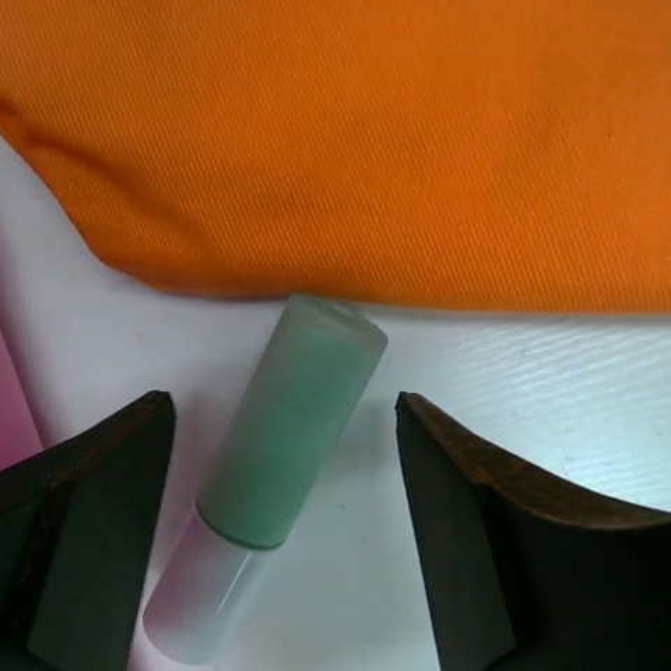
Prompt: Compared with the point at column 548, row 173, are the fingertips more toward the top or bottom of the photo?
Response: bottom

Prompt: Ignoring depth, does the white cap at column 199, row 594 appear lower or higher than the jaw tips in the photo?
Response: lower

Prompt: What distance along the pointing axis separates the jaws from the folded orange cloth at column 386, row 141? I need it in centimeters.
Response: approx. 4.1 centimeters

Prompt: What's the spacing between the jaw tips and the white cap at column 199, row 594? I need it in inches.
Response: approx. 2.6 inches

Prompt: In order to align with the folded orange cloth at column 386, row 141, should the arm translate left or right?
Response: right

